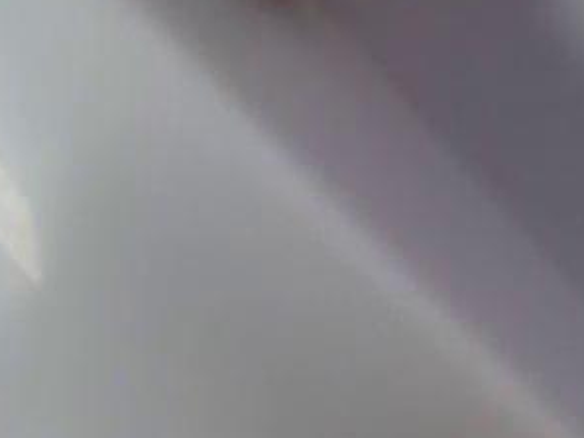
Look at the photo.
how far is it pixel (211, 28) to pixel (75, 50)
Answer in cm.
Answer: 1.0 cm
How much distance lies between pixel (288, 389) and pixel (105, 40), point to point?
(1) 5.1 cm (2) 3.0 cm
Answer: (2)
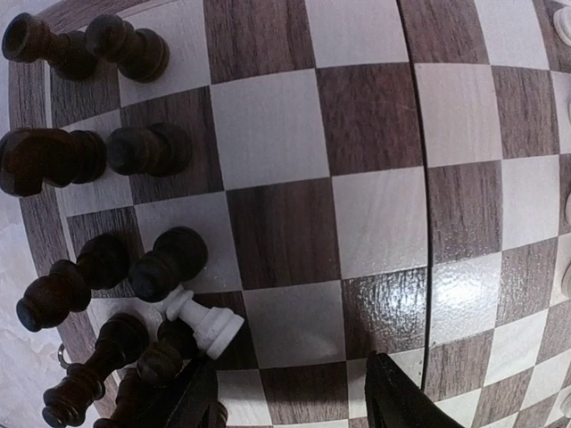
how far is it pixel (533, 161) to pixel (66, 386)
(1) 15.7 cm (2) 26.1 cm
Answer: (1)
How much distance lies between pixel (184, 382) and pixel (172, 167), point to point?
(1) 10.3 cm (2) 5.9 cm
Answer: (2)
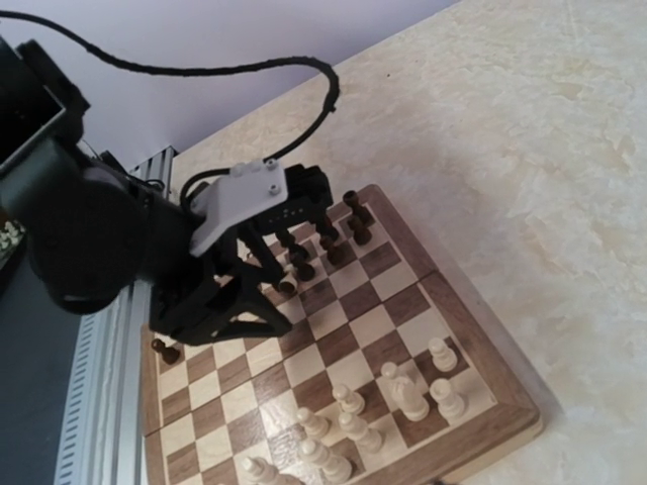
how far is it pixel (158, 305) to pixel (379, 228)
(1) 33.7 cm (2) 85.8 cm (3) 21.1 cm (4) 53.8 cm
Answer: (3)
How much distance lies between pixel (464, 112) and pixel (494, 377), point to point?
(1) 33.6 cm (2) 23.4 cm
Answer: (1)
